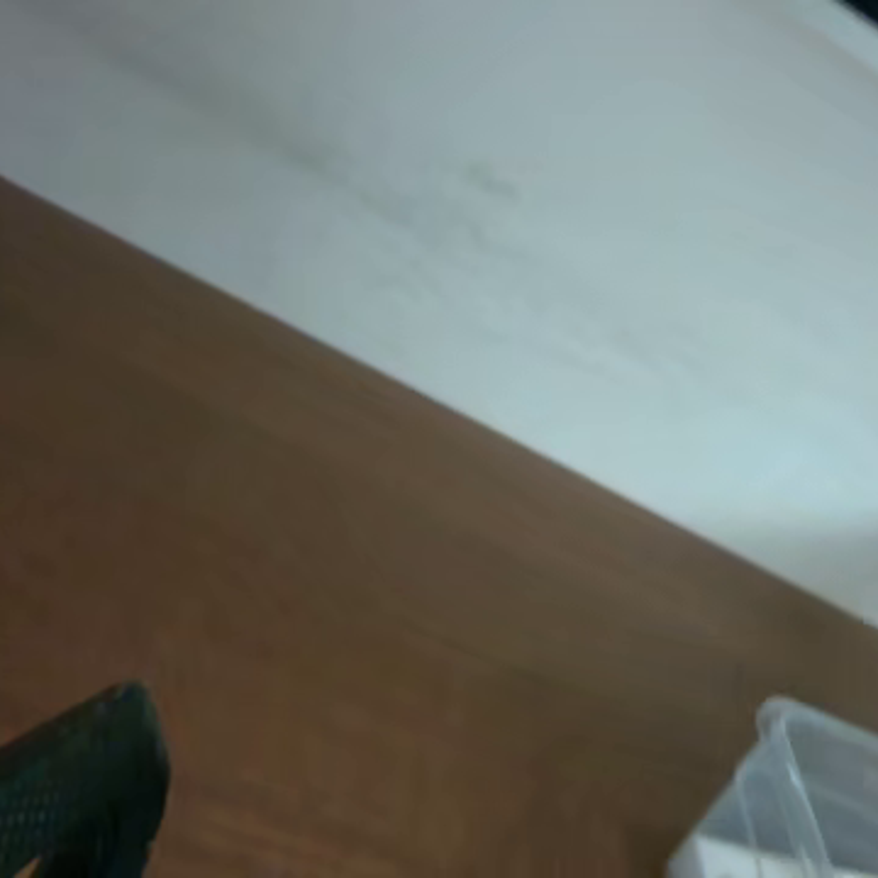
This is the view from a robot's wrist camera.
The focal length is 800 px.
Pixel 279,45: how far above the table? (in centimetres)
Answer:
Its height is 18.2 centimeters.
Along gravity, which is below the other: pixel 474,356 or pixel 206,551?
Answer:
It's pixel 206,551.
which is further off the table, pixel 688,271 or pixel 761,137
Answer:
Pixel 761,137 is higher.
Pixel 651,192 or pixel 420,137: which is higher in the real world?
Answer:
Pixel 651,192 is higher.
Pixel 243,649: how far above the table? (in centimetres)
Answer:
It's 0.0 centimeters up.
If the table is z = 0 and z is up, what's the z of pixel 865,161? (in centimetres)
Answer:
It's 31.4 centimeters up.
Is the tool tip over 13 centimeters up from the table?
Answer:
Yep
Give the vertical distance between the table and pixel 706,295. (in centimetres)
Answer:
It's 17.8 centimeters up.
